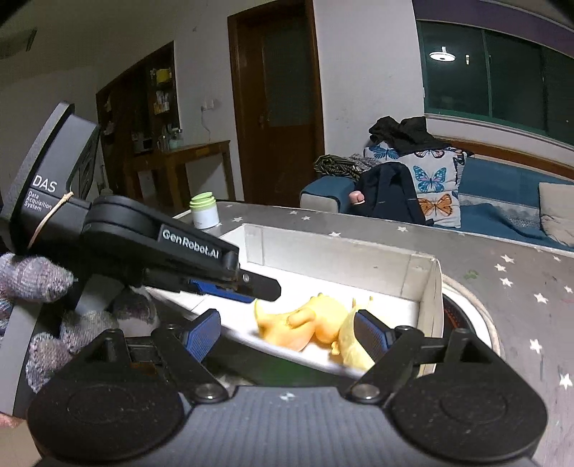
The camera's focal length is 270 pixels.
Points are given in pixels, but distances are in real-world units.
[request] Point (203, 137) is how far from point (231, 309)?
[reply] 2.64m
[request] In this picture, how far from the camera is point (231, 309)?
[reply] 0.33m
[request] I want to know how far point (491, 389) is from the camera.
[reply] 0.04m
